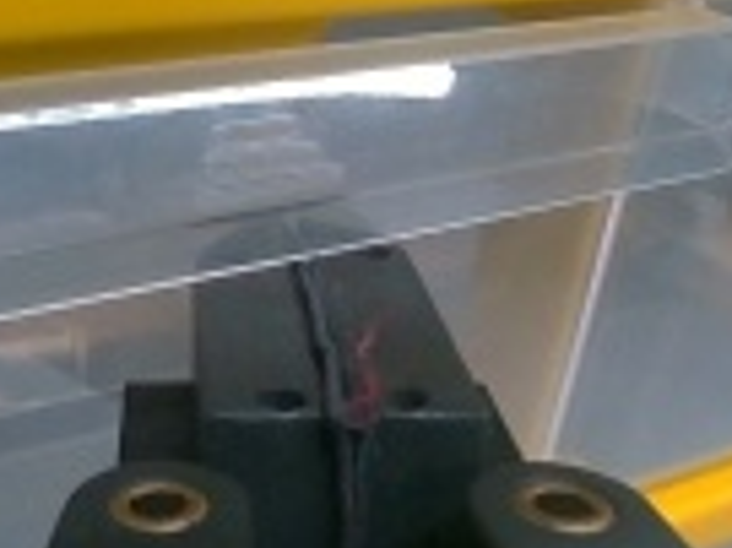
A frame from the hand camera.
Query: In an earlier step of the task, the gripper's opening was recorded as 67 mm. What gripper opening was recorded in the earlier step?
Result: The recorded gripper opening was 67 mm.
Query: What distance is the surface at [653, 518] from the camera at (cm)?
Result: 7.8
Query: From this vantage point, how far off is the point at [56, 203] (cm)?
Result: 7.4
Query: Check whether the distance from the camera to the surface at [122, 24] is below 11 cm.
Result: Yes
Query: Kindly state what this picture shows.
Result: The picture shows a dark mechanical gripper reaching up to a transparent panel, with yellow surfaces nearby.
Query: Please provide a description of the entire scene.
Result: A dark gripper-like device with two brass-coloured rings extends into the view from the bottom, with a reddish mark near its central seam. A clear, glossy panel with a bright reflection crosses the view in front of its far end. Yellow surfaces appear along the top and at the lower right, and the image is rather blurry.
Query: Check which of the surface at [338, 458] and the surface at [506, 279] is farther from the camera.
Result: surface at [506, 279]
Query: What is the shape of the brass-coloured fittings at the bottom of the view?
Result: They are round and ring-shaped.
